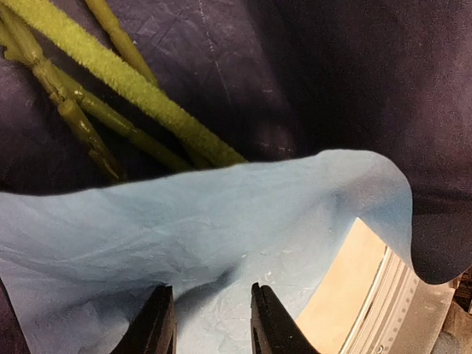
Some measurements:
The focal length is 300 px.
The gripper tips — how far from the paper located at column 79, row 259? Distance is 46 mm.
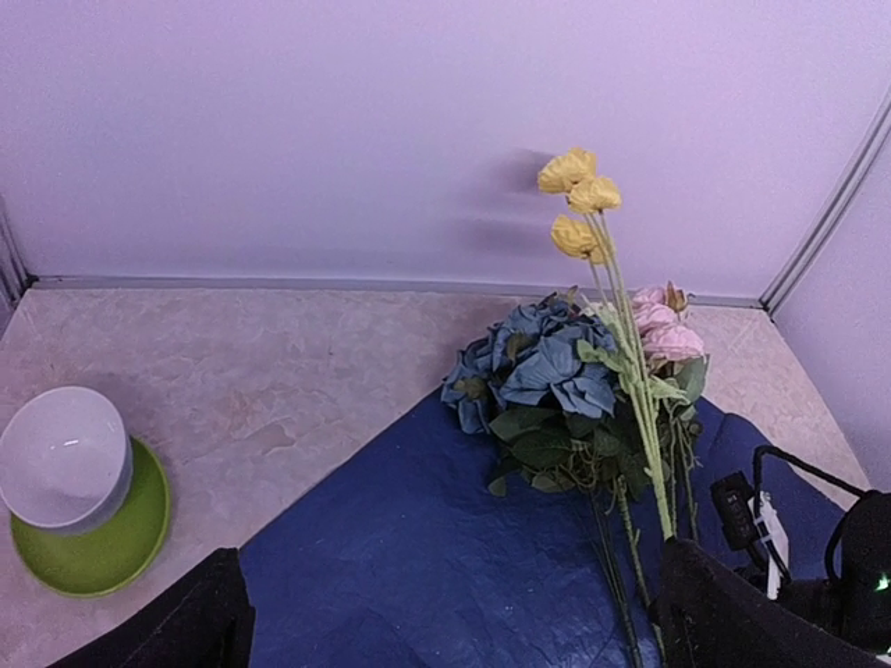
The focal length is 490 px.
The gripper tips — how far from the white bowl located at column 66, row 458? Distance is 376 mm.
